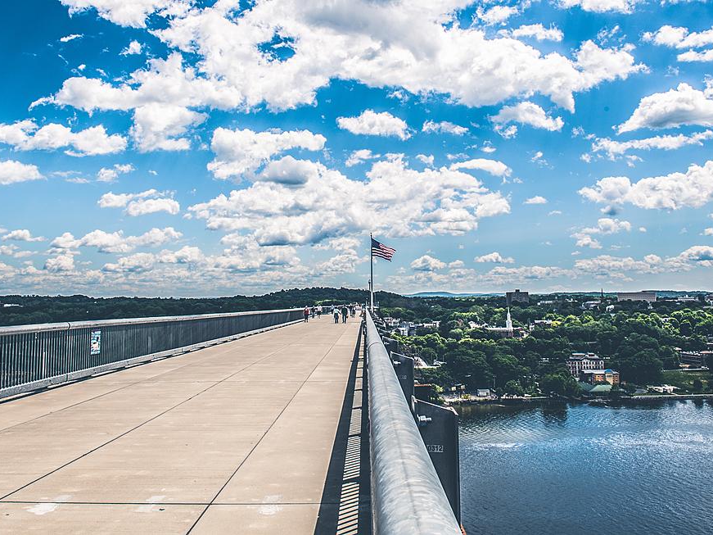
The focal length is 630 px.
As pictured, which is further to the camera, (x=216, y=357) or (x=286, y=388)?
(x=216, y=357)

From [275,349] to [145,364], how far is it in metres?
5.52

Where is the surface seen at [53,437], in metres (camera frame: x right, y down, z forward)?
(-3.54, 1.99, 7.44)

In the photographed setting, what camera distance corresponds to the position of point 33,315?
51.3m

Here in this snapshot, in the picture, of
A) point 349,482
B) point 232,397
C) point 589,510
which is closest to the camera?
point 349,482

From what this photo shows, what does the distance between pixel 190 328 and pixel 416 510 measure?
69.0 feet

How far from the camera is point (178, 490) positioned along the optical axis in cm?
520

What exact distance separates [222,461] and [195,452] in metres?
0.52

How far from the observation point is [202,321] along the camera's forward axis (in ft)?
76.4

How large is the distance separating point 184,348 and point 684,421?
245ft

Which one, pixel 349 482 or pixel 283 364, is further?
pixel 283 364

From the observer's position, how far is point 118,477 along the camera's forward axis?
5636 mm

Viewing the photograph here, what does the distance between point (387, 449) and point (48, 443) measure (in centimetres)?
600

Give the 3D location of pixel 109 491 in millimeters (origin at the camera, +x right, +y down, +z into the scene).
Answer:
(-2021, 1830, 5200)

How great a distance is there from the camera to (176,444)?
6910 millimetres

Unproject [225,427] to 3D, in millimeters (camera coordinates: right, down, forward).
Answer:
(-1635, 1997, 7911)

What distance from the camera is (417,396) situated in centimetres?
931

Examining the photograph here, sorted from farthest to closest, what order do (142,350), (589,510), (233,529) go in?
(589,510)
(142,350)
(233,529)

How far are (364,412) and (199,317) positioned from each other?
1609 cm

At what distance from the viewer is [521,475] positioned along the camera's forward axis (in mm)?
55566

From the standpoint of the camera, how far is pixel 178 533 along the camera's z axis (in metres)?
4.19

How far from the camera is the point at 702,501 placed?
165ft
